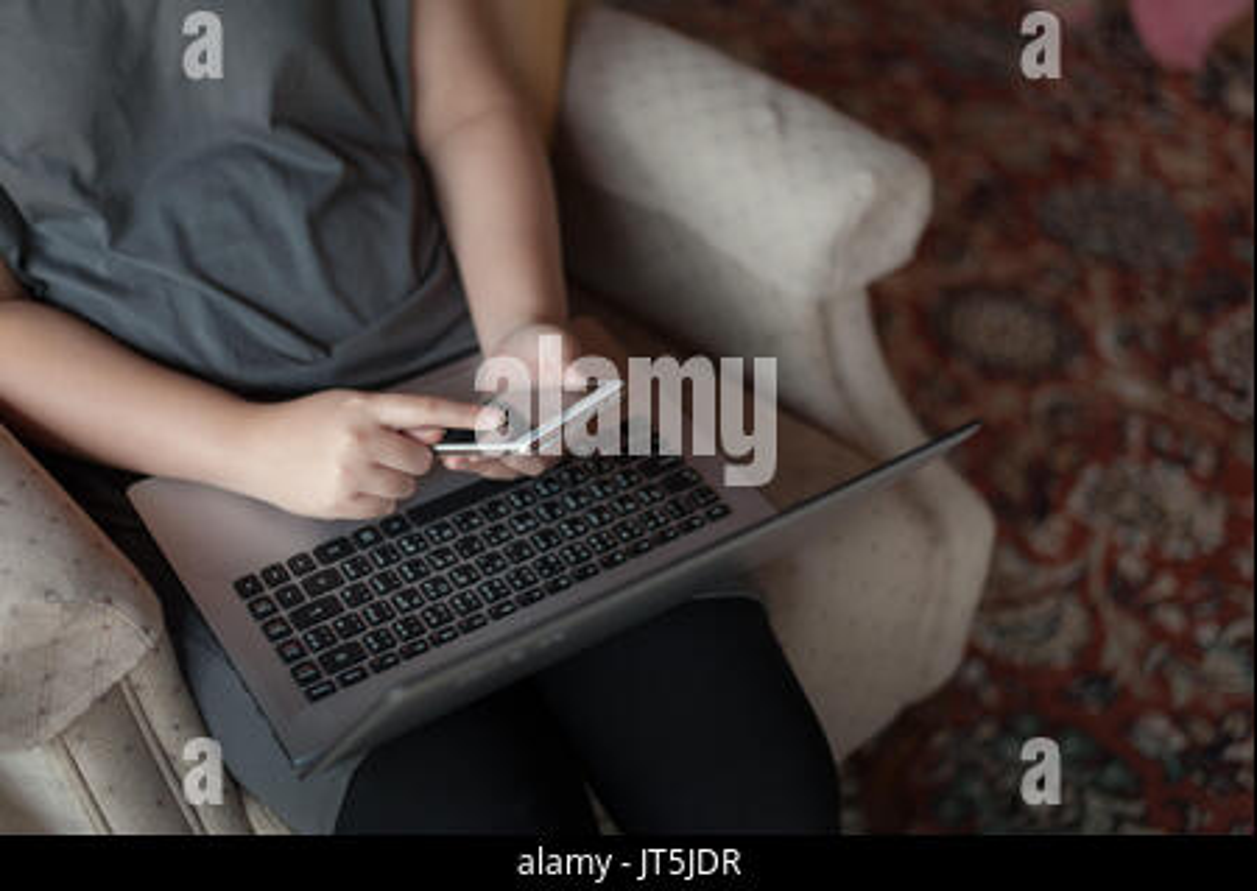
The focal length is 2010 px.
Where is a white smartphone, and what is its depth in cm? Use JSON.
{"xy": [526, 425], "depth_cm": 114.2}
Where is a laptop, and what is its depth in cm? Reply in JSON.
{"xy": [465, 573], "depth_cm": 111.7}
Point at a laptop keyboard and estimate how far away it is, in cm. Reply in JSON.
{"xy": [465, 562], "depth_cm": 112.2}
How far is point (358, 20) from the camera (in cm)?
119.9
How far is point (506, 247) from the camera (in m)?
1.227
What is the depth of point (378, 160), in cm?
121.1
